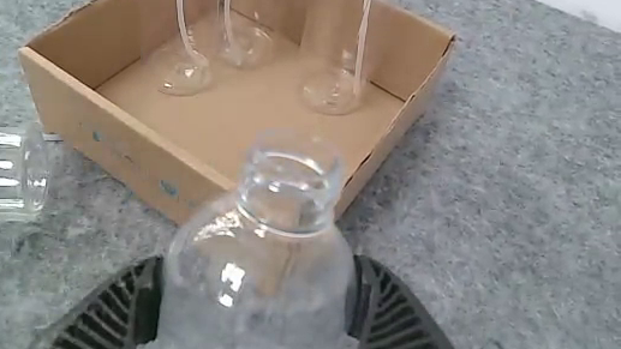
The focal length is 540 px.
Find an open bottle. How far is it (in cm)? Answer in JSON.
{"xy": [255, 234], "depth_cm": 11.9}
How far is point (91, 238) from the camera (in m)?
0.252
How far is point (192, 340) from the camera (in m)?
0.122
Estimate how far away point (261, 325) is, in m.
0.116
